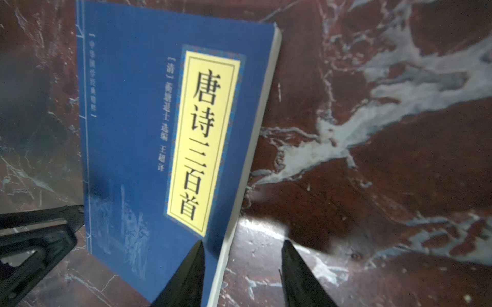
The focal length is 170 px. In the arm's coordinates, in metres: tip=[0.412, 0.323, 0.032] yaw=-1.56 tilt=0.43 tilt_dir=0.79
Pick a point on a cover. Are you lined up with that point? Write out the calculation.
Cover: pixel (132, 133)
Spot straight below the gripper: (250, 231)
Gap right in the picture ≈ -0.074 m
Gap up in the picture ≈ 0.057 m
Picture right, in the arm's axes = (cos(yaw), sin(yaw)) = (cos(-1.56), sin(-1.56)) = (0.011, -1.000)
Picture up, in the arm's axes = (-sin(yaw), cos(yaw)) = (1.000, 0.011)
Move = gap right × picture right + gap up × picture up = -0.074 × (0.011, -1.000) + 0.057 × (1.000, 0.011) = (0.056, 0.075) m
Goal = tip + move = (0.412, 0.323) + (0.056, 0.075) = (0.468, 0.398) m
Length of the move = √(0.056² + 0.075²) = 0.094 m
Lined up (within 0.02 m)? 0.094 ≥ 0.02, so no
